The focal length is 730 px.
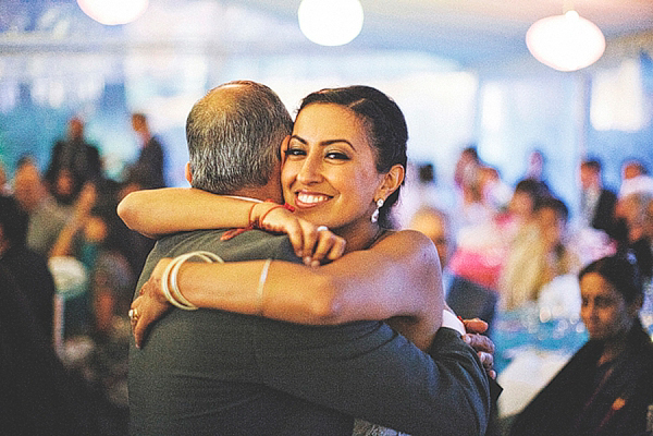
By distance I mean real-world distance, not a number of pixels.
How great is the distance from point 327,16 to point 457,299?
199 cm

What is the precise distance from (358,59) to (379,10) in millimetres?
756

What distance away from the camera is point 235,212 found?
1383mm

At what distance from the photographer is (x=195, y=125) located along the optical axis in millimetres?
1467

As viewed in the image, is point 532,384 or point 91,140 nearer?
point 532,384

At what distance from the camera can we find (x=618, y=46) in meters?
7.79

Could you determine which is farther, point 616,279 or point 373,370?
point 616,279

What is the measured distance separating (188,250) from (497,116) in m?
7.68

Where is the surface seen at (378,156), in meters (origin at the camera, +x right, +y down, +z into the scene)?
(0.12, -0.14, 1.70)

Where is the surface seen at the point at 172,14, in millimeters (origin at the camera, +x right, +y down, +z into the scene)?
(-1568, -2067, 7465)

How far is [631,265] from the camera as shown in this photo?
123 inches

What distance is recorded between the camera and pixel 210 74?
754cm

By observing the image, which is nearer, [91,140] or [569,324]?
[569,324]

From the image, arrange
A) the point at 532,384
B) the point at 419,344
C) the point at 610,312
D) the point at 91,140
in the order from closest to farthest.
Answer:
the point at 419,344 → the point at 610,312 → the point at 532,384 → the point at 91,140

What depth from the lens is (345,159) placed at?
5.36 ft

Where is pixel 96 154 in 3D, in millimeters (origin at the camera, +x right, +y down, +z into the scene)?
(-2013, -557, 6410)

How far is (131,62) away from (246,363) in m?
6.76

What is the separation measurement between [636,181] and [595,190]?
1.55 ft

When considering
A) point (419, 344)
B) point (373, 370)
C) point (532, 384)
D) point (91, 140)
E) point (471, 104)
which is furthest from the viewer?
point (471, 104)

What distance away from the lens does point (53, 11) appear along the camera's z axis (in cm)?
729

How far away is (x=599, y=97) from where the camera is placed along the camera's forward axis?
802cm

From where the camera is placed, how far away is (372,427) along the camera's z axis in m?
1.49

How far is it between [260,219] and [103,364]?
4.14 metres
